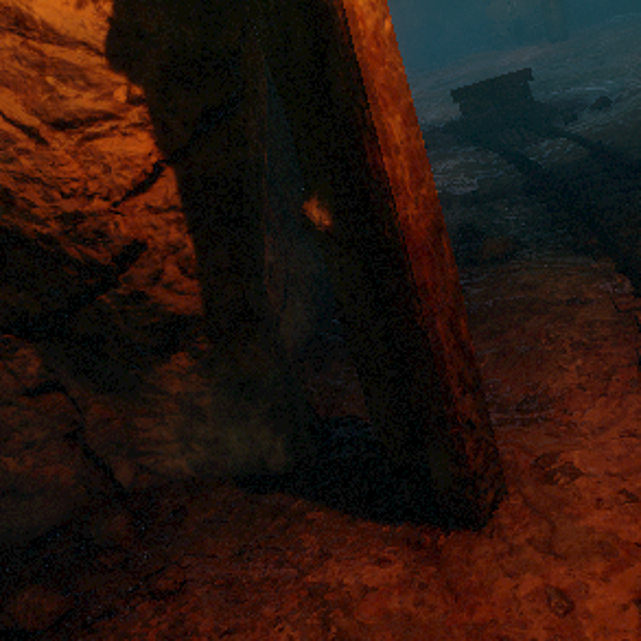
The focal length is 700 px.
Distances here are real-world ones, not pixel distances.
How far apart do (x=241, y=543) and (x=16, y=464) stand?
131 centimetres

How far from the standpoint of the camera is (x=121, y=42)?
2.86 meters

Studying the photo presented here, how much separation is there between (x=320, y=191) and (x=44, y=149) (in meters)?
1.19

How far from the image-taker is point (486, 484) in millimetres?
2963

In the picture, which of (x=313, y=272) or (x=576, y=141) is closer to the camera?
(x=313, y=272)

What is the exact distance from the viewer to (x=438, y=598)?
278 centimetres

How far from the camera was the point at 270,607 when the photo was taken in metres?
2.87

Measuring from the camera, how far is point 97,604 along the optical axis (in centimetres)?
315

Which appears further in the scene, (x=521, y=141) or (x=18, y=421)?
(x=521, y=141)

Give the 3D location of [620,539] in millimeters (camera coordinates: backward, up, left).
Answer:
(-2767, -837, -1158)

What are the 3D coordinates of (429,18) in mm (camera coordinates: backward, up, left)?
(-27356, 12116, -4371)

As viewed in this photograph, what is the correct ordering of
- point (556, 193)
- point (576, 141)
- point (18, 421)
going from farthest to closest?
point (576, 141) > point (556, 193) > point (18, 421)

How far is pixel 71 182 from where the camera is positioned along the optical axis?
2960 millimetres

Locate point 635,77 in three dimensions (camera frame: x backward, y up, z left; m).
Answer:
(-11.56, 4.10, -5.28)

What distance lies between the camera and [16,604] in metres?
3.02

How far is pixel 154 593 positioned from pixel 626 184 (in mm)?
5346

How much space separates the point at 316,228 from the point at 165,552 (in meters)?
1.85

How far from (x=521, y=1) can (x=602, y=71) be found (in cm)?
1158

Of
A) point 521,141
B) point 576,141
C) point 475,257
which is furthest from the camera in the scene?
point 521,141

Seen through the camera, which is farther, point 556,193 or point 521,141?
point 521,141

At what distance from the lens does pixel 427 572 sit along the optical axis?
290cm

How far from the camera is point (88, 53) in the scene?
2.82 metres

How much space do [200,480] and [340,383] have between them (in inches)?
44.7
